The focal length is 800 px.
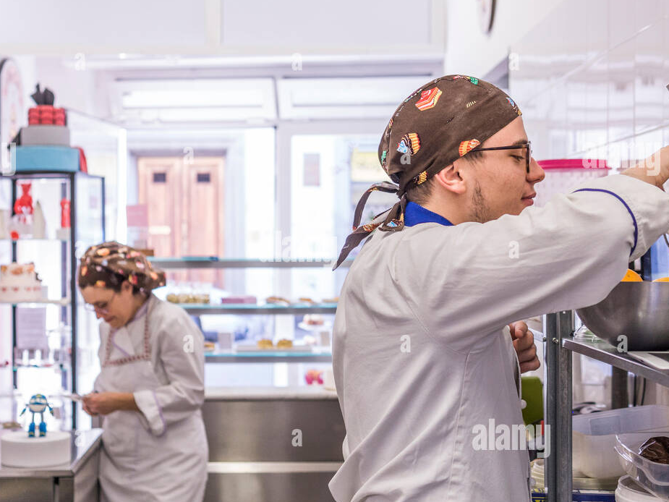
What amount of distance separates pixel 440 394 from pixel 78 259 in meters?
3.86

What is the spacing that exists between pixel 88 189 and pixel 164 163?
1.25m

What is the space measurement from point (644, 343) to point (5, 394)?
13.3ft

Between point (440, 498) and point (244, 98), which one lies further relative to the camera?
point (244, 98)

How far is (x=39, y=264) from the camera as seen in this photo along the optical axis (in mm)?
5182

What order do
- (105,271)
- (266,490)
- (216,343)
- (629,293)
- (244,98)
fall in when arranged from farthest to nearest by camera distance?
(244,98) > (216,343) > (266,490) > (105,271) > (629,293)

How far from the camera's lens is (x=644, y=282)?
46.9 inches

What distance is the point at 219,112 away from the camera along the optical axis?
6395mm

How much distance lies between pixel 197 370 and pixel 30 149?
204 centimetres

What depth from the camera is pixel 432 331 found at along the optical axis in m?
1.20

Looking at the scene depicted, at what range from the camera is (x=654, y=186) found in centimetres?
111

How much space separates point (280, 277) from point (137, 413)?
3.19m

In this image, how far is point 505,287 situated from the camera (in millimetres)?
1099

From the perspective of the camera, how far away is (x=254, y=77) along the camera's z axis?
20.4ft

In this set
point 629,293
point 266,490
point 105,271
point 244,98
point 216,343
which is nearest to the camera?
point 629,293

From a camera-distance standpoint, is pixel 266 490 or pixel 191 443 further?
pixel 266 490

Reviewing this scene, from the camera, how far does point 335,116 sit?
6.37 m

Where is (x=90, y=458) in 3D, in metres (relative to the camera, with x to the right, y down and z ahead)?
(-0.93, 0.79, 2.96)

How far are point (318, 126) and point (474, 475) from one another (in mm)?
5343

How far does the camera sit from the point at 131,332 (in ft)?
10.4

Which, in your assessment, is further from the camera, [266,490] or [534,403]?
[266,490]

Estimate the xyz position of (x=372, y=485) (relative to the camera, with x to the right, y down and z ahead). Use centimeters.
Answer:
(6, 38, 130)

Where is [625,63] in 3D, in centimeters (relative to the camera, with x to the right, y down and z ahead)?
(92, -59, 260)
